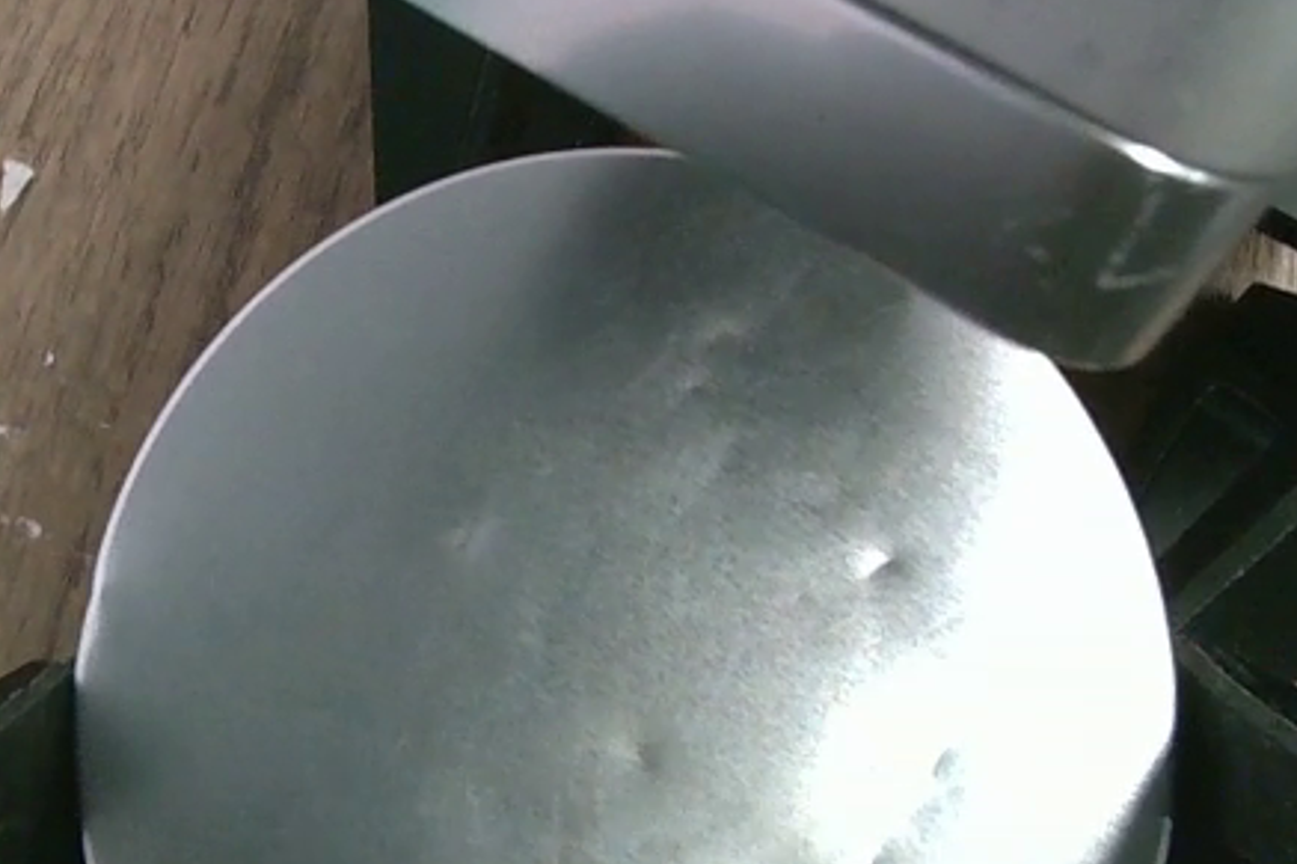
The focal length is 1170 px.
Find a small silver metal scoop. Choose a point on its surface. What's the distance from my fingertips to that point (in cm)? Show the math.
Where the fingertips would meet: at (627, 725), depth ≈ 9.5 cm
Small silver metal scoop: at (618, 604), depth ≈ 8.4 cm
Ahead = object depth − fingertip depth = 8.4 − 9.5 = -1.1 cm
Right of the fingertips ≈ -0.1 cm
Down from the fingertips ≈ -1.3 cm
Distance = √(ahead² + right² + down²) = √((-1.1)² + (-0.1)² + (-1.3)²) = 1.7 cm
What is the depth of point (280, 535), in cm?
8.6
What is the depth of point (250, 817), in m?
0.081
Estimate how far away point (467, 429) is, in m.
0.088
